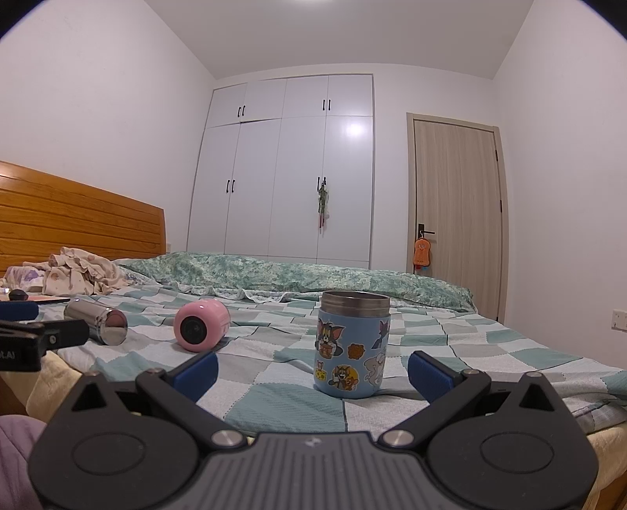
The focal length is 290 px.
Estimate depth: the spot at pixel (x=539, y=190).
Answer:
Around 1629 millimeters.
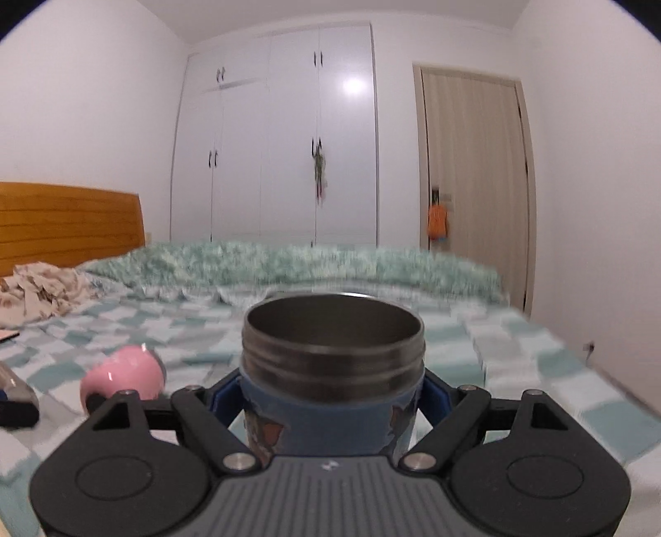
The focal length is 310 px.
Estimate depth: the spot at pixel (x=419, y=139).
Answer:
Around 1981 millimeters.
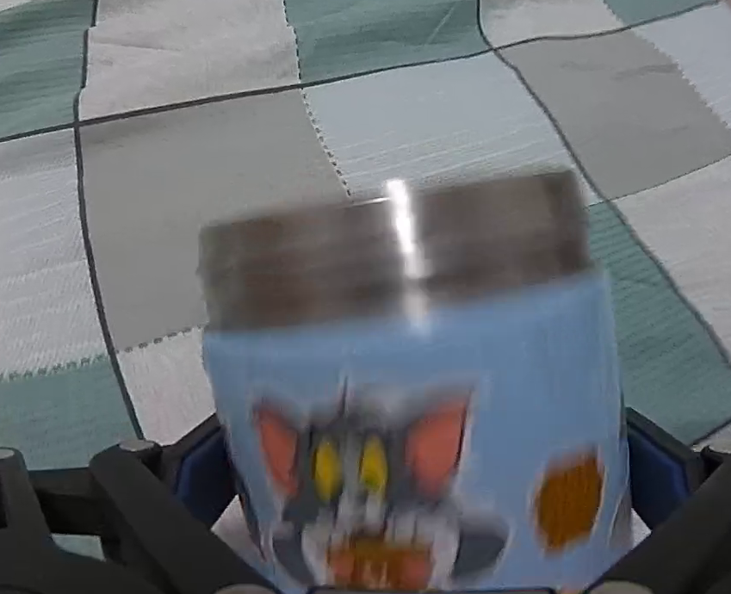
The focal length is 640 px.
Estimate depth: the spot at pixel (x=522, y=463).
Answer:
Around 93 millimeters.
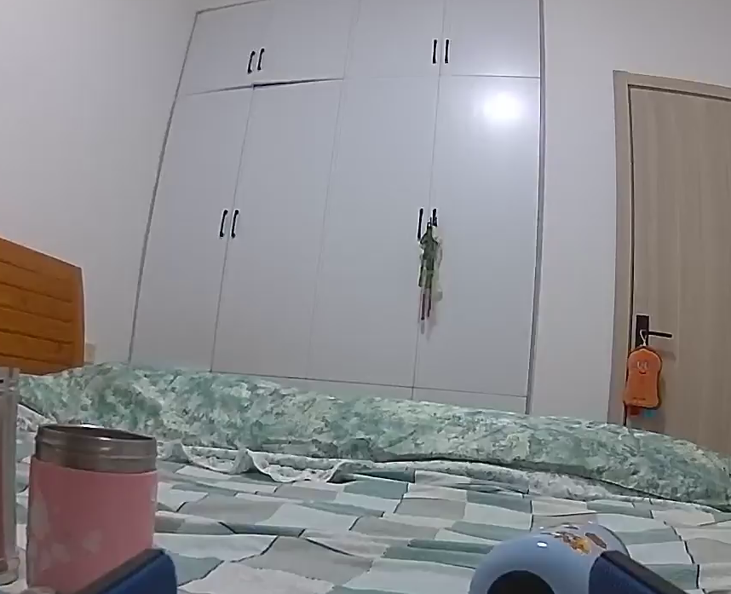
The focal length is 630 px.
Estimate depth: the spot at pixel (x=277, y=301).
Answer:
Around 2644 millimeters.
